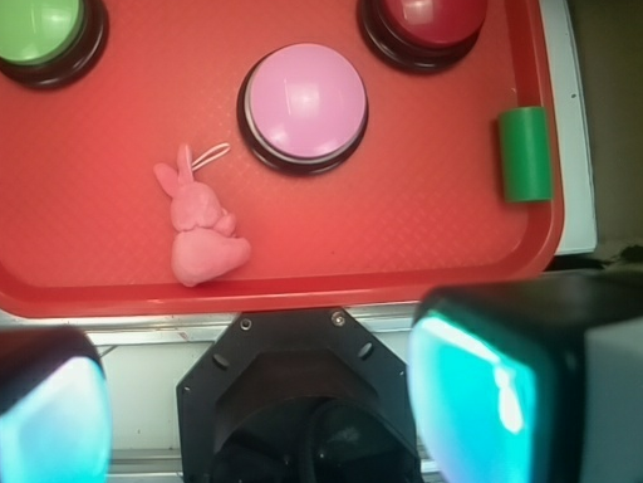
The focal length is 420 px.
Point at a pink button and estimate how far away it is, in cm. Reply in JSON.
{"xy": [303, 105], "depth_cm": 25.9}
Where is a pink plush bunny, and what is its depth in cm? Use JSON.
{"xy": [202, 225], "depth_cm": 27.3}
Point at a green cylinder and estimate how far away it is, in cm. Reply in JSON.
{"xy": [525, 154], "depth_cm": 27.3}
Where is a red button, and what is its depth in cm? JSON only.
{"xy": [425, 1], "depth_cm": 26.2}
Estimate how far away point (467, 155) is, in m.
0.288
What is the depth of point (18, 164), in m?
0.293
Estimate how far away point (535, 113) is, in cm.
27.2
